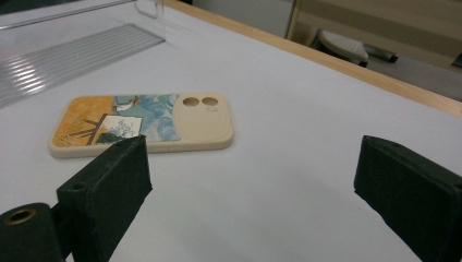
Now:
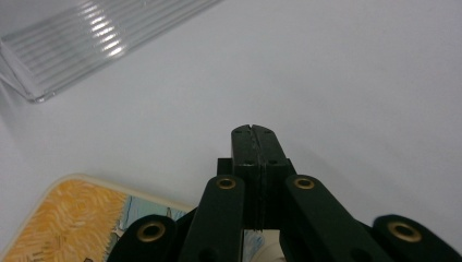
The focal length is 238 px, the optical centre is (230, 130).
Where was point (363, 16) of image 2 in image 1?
[223, 63]
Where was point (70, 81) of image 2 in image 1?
[13, 99]
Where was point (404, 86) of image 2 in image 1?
[238, 97]
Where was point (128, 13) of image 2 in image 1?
[63, 60]
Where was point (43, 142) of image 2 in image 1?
out of view
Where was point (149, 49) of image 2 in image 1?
[78, 81]
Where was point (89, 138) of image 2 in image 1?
[27, 130]
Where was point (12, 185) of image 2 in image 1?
out of view
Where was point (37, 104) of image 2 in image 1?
out of view
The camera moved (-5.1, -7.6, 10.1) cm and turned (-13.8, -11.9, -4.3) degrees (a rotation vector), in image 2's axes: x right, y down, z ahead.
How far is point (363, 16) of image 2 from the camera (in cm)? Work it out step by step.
Match in image 1: (223, 63)
Lens distortion: small
Without the rotation = (223, 63) rotated by (13.8, 11.9, 4.3) degrees = (283, -5)
Disparity in x = 283 - 363 = -80 px
Pixels from centre = 283 - 230 = 53 px
Depth = (focal length × move right - pixels from centre × move ahead) / disparity = (238 × (-5.1) - 53 × 10.1) / (-80) = (-1213.8 - 535.3) / (-80) = -1749.1 / (-80) = 21.9 cm
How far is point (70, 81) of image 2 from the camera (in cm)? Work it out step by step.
Match in image 1: (13, 99)
Lens distortion: small
Without the rotation = (13, 99) rotated by (13.8, 11.9, 4.3) degrees = (84, 33)
Disparity in y = 33 - 81 = -48 px
Pixels from centre = 33 - 130 = -97 px
Depth = (focal length × move down - pixels from centre × move ahead) / disparity = (238 × (-7.6) - (-97) × 10.1) / (-48) = (-1808.8 - (-979.7)) / (-48) = -829.1 / (-48) = 17.3 cm
